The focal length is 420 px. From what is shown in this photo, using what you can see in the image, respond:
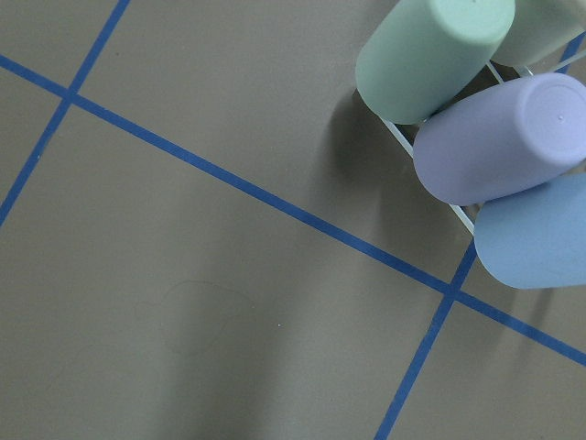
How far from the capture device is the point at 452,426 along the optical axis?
369 mm

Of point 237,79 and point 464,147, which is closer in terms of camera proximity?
point 464,147

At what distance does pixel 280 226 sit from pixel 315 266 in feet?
0.157

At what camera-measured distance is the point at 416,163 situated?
1.054 ft

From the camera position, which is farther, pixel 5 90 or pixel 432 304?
pixel 5 90

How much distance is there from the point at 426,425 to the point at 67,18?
1.652 ft

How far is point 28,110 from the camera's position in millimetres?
400

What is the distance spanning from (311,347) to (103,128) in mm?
280

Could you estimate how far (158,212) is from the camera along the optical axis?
390mm

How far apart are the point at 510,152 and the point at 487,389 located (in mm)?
233

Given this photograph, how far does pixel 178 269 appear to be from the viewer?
38.5 centimetres

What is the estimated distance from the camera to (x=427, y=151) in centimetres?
30.6

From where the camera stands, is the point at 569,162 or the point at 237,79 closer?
the point at 569,162

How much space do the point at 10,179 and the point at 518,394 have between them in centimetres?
50.3

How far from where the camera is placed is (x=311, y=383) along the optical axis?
375 millimetres

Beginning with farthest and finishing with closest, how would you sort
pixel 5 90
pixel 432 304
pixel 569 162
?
1. pixel 5 90
2. pixel 432 304
3. pixel 569 162

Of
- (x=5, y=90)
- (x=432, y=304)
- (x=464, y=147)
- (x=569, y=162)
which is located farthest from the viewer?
(x=5, y=90)

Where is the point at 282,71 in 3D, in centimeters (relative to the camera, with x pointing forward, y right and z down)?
(39.7, -1.0, -13.8)

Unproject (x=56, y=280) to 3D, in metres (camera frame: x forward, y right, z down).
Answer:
(0.387, -0.218, 0.056)

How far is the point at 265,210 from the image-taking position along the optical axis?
1.271 feet

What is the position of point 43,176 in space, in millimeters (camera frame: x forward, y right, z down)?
(395, -234, -39)

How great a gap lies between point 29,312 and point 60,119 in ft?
0.594

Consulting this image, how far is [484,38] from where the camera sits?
0.238 meters
